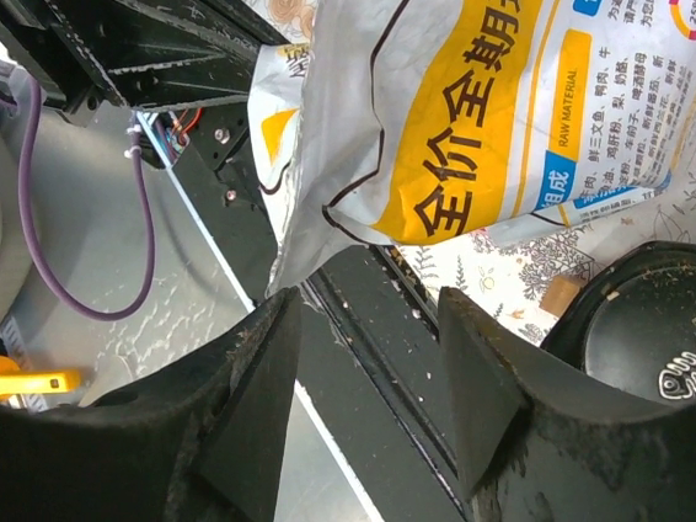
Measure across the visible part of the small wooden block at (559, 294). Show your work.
True size ≈ 2.3 cm
Edge pixels: (547, 311), (572, 276)
Size in pixels = sqrt((572 - 547)^2 + (311 - 276)^2) = 43 px
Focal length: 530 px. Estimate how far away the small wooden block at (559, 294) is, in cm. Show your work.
Depth = focal length * true size / size in pixels = 530 * 2.3 / 43 = 28.3 cm
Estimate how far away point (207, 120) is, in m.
0.494
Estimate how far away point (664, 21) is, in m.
0.158
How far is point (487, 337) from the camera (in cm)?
10.1
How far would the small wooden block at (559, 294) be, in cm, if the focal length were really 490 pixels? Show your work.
Depth = focal length * true size / size in pixels = 490 * 2.3 / 43 = 26.2 cm
